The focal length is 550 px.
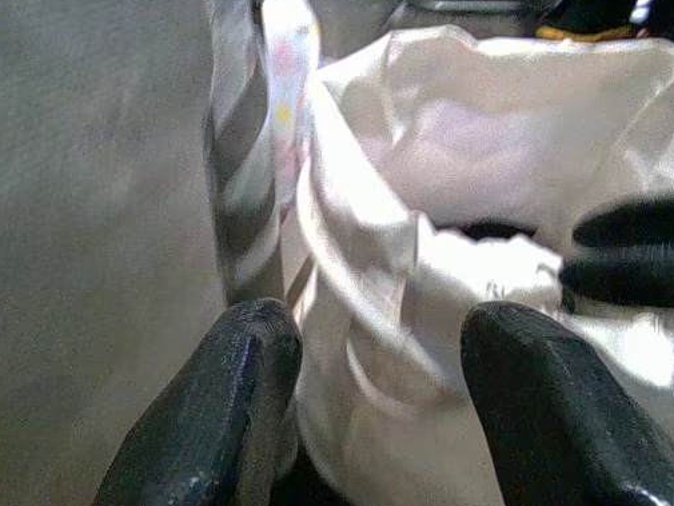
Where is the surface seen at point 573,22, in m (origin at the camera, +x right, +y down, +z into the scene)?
(0.448, -0.438, 1.039)

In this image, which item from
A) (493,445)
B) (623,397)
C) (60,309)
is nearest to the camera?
(623,397)

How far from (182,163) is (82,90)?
46 millimetres

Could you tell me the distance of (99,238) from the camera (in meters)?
0.124

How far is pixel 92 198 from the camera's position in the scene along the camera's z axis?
4.71 inches

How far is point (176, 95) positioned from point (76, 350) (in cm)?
7.1

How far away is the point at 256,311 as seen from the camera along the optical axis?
0.096 metres

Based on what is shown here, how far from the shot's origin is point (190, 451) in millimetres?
59

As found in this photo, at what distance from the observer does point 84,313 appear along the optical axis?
4.86 inches

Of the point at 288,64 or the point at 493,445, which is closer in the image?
the point at 493,445

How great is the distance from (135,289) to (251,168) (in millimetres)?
114

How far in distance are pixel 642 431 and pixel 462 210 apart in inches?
23.13

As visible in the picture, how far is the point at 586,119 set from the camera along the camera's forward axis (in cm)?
51.4

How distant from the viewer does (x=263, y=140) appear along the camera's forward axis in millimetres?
258

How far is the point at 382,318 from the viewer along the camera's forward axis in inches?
12.58

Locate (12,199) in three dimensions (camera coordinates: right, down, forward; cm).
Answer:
(-5.9, -1.0, 9.8)

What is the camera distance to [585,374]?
6.8cm

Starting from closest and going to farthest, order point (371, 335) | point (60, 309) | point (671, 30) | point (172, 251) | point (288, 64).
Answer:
1. point (60, 309)
2. point (172, 251)
3. point (371, 335)
4. point (288, 64)
5. point (671, 30)

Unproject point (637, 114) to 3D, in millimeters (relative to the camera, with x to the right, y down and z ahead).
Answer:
(267, -123, 485)

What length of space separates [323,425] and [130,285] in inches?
14.47

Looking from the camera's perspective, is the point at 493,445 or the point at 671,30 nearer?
the point at 493,445

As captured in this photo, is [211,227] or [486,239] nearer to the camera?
[211,227]

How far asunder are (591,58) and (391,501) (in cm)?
41.7
